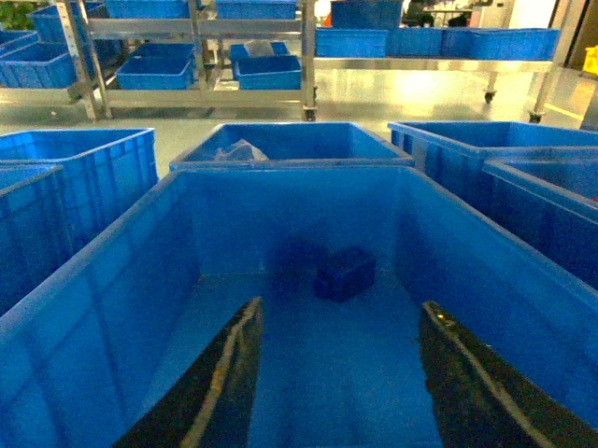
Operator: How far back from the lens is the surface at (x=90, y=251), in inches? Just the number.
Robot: 10.4
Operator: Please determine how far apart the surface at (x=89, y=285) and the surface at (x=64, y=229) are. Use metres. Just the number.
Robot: 0.343
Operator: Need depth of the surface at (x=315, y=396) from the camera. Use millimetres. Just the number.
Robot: 354
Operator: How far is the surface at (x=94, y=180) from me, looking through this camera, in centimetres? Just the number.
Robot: 63.4
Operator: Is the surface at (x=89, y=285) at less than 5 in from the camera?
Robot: No
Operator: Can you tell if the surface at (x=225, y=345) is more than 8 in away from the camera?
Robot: No
